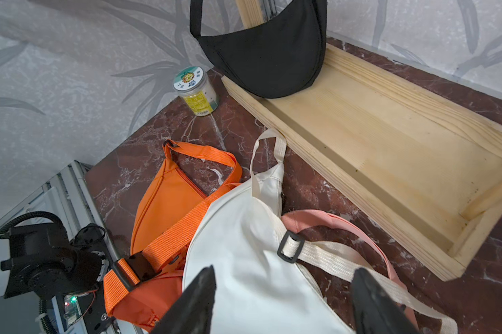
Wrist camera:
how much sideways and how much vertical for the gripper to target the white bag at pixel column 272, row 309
left 0.012 m, down 0.190 m
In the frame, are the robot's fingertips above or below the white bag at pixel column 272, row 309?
above
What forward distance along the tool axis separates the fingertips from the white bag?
0.097 m
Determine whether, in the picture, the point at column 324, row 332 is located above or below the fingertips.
below
